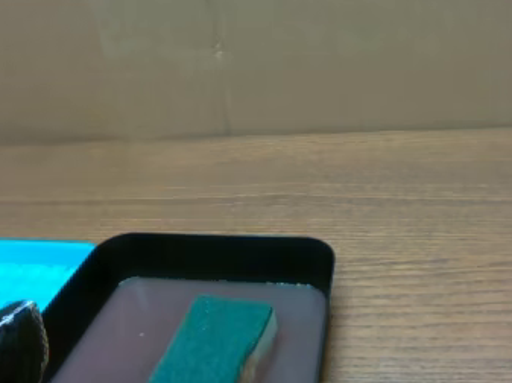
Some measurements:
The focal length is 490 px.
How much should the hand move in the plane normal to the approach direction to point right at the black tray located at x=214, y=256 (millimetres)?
It's 50 millimetres left and 163 millimetres down in the gripper's frame.

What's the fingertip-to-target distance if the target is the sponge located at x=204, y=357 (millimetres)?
The sponge located at x=204, y=357 is 214 millimetres away.

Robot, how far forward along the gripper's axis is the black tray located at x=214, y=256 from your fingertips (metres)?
Still 0.239 metres.

